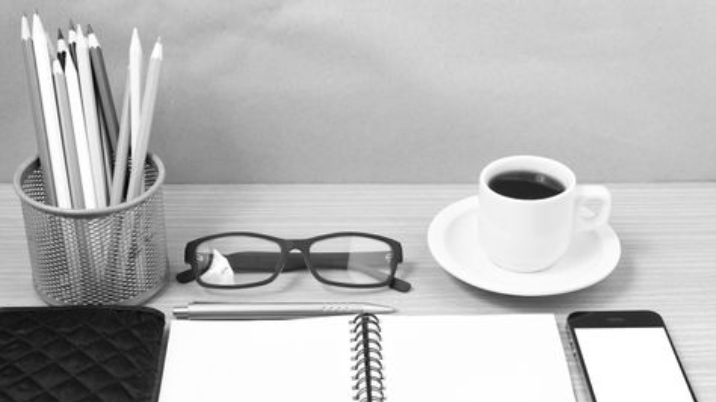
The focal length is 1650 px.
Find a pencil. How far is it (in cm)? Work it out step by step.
Position in the image: (50, 114)
Endpoints: (35, 14), (65, 207)
Apparent size = √((65 - 35)² + (207 - 14)²) = 195 px
Physical size ≈ 11.4 cm
Depth = focal length × physical size / apparent size = 1650 × 11.4 / 195 = 96.5 cm
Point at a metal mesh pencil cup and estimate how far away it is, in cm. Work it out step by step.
Position in the image: (95, 244)
Endpoints: (26, 230), (165, 257)
Apparent size = √((165 - 26)² + (257 - 230)²) = 142 px
Physical size ≈ 8.5 cm
Depth = focal length × physical size / apparent size = 1650 × 8.5 / 142 = 98.8 cm
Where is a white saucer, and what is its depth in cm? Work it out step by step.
Position in the image: (500, 280)
Endpoints: (428, 244), (612, 269)
Apparent size = √((612 - 428)² + (269 - 244)²) = 186 px
Physical size ≈ 11.7 cm
Depth = focal length × physical size / apparent size = 1650 × 11.7 / 186 = 103.8 cm
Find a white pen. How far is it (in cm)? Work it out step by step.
Position in the image: (274, 310)
Endpoints: (172, 312), (393, 309)
Apparent size = √((393 - 172)² + (312 - 309)²) = 221 px
Physical size ≈ 13.3 cm
Depth = focal length × physical size / apparent size = 1650 × 13.3 / 221 = 99.3 cm
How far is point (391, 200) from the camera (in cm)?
111.4
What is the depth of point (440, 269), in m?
1.046
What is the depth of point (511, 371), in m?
0.947
